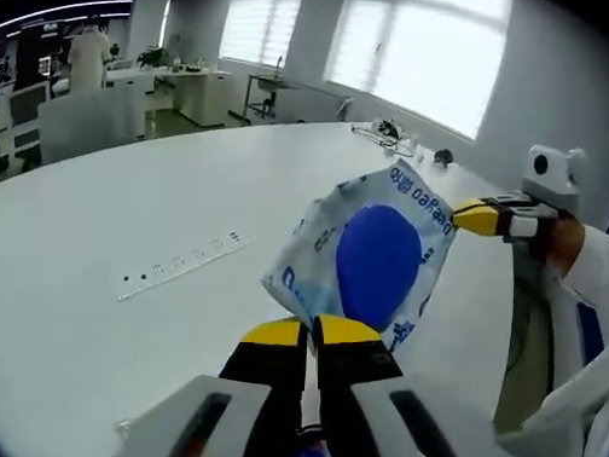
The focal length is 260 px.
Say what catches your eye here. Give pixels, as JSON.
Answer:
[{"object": "clear plastic bag", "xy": [371, 262]}, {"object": "white table", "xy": [74, 279]}]

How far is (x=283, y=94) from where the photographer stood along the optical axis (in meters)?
1.36

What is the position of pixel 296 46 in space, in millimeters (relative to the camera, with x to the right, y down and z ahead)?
(-111, -2190, 2521)

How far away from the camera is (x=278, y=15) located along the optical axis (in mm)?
2549

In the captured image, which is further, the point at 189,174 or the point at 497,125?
the point at 497,125

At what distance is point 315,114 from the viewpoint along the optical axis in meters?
1.61

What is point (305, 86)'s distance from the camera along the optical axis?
2.67 meters

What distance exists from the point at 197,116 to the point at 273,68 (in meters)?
1.24

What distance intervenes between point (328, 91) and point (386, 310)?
2840mm

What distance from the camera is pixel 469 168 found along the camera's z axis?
6.047 feet

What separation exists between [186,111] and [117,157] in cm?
323.4

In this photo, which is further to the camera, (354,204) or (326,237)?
(354,204)

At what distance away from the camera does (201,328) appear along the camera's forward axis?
0.33 metres

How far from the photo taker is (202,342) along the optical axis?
309 millimetres

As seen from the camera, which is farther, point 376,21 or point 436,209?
point 376,21

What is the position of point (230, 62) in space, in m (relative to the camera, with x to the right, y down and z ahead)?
(-1.233, -2.643, 3.353)

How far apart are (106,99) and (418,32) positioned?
2471mm

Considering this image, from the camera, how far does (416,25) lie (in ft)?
5.38
